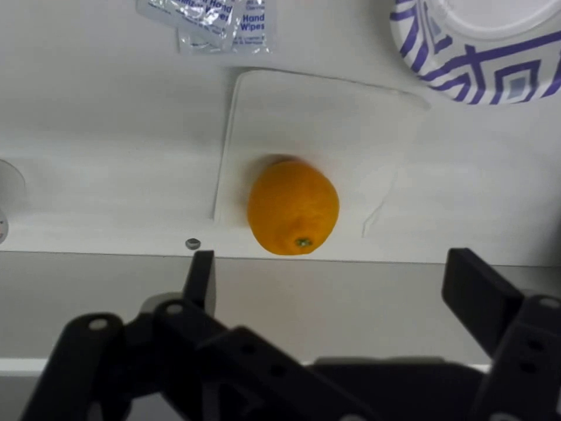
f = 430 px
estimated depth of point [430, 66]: 238 millimetres
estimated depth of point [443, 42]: 252 millimetres
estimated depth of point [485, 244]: 375 millimetres
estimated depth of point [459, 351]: 320 millimetres
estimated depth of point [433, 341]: 324 millimetres
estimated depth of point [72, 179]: 301 millimetres
